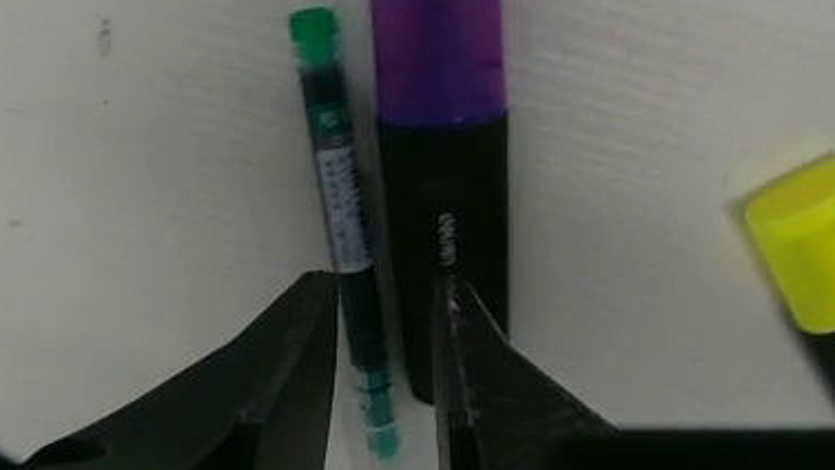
How far should I advance the hand so its fingertips are level with the purple-capped highlighter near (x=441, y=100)?
A. 6 millimeters B. 11 millimeters C. 22 millimeters D. 43 millimeters
-> D
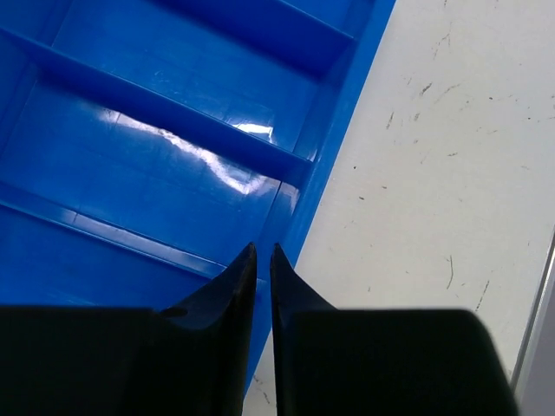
How far should I advance the hand so its fingertips are level with the blue tray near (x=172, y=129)?
A. 23 millimeters B. 66 millimeters C. 39 millimeters D. 113 millimeters
-> D
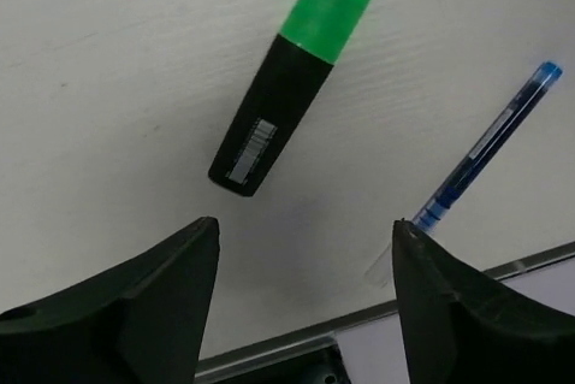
How far should I advance the hand so its fingertips are level with the green cap?
A. 42 millimeters B. 91 millimeters
-> B
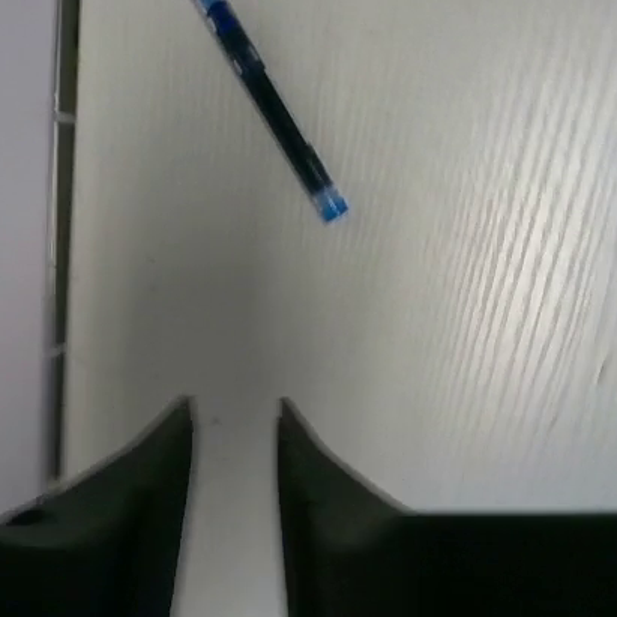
How far should I advance the hand so its fingertips are level with the pen?
A. 75 millimeters B. 129 millimeters C. 223 millimeters D. 385 millimeters
-> B
